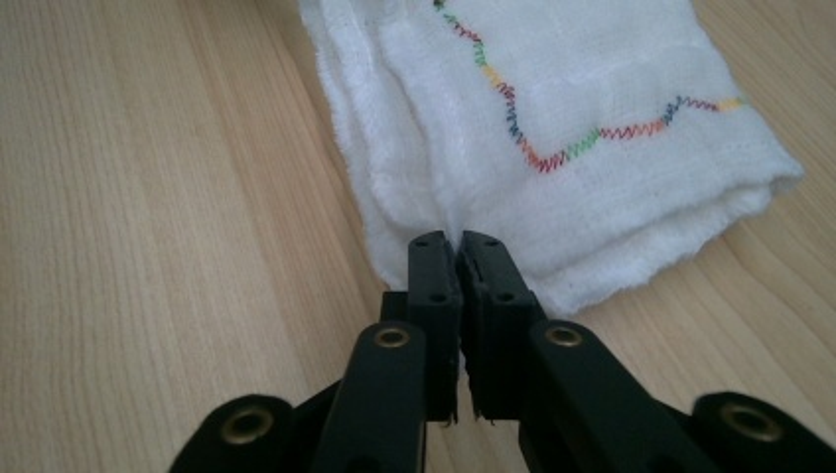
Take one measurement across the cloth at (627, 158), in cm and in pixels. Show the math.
True size ~ 13.2 cm
Edges: (346, 158), (791, 158)
Size in the image = 791 - 346 = 445 px
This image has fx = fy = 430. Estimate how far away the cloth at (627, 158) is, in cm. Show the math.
Distance = focal length * true size / size in the image = 430 * 13.2 / 445 = 12.8 cm
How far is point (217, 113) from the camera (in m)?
0.145
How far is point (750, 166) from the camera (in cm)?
13.1
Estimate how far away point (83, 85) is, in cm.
14.3
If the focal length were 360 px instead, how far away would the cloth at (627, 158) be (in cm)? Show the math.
Distance = focal length * true size / size in the image = 360 * 13.2 / 445 = 10.7 cm
